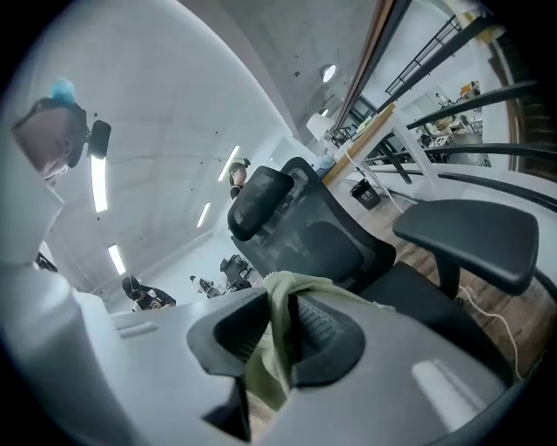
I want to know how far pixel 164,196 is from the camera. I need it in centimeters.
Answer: Close to 315 cm.
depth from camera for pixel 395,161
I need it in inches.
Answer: It's about 32 in away.
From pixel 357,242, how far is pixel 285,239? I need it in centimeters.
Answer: Approximately 26 cm.
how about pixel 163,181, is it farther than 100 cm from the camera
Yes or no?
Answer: yes
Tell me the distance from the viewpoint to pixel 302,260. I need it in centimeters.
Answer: 48 cm, roughly.
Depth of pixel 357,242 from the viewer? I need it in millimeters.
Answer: 379 mm from the camera.
